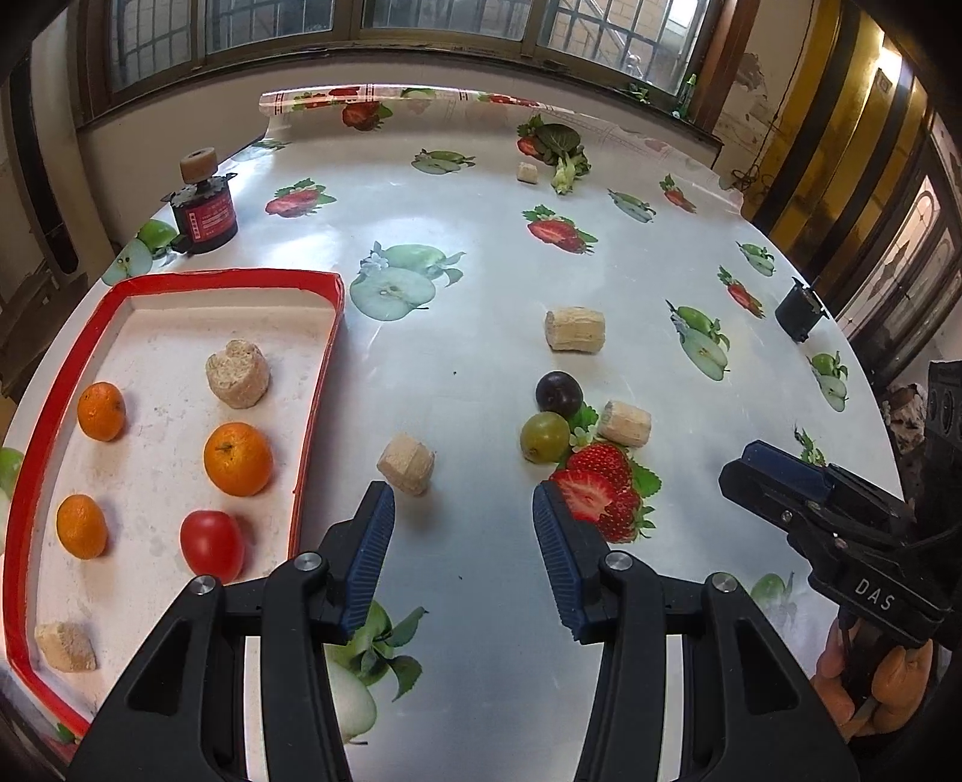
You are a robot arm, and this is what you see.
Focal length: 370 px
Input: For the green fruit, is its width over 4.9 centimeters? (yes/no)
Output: no
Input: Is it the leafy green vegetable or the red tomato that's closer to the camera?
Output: the red tomato
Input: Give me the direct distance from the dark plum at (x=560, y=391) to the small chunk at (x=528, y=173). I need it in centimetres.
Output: around 33.3 centimeters
